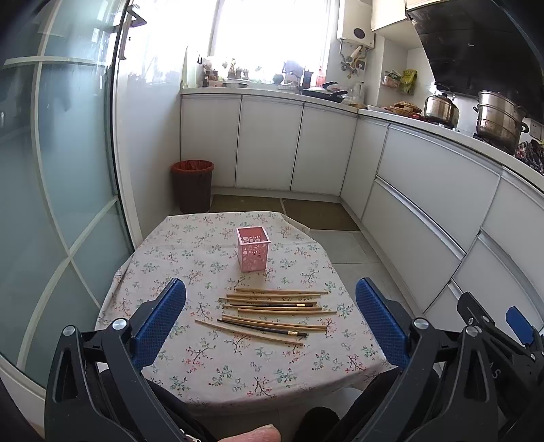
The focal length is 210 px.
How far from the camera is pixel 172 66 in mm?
826

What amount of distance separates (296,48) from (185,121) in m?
1.293

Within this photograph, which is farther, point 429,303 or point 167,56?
point 167,56

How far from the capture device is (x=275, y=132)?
1.303m

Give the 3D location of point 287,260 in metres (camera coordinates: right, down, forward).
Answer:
(0.045, 0.115, 0.631)

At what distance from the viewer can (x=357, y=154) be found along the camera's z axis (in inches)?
52.18

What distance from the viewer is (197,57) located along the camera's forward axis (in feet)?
3.802

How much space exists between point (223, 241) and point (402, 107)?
151.9 cm

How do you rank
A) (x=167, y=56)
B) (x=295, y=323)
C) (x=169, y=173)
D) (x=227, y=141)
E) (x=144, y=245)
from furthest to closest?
(x=227, y=141)
(x=169, y=173)
(x=167, y=56)
(x=144, y=245)
(x=295, y=323)

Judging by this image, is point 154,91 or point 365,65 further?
point 365,65

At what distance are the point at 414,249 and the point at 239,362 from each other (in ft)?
2.761

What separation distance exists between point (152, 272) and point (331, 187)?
1.382m

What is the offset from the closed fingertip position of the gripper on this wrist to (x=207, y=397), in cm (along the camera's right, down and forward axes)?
(-11.7, 28.0, 13.5)

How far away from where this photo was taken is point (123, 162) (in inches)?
18.44

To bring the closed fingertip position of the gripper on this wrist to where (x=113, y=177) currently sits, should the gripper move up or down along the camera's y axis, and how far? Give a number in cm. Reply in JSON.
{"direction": "up", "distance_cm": 15.7}

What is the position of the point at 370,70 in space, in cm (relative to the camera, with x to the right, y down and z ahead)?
(91.1, -140.8, 140.8)

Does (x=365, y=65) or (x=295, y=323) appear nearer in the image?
(x=295, y=323)

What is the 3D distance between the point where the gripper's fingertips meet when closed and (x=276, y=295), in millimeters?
404

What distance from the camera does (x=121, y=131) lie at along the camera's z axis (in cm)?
42.4

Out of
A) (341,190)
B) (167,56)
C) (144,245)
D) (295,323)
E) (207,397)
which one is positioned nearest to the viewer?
(207,397)

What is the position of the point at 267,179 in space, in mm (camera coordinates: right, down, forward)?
(-37, -308, 1490)

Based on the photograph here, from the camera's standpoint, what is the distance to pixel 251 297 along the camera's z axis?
0.494m

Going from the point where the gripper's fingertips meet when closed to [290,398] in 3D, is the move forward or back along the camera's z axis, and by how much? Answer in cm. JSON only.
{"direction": "forward", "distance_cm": 17.1}

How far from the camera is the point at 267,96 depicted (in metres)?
1.167

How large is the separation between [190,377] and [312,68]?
2.225 metres

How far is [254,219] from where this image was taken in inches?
30.90

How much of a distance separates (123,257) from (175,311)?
0.602 meters
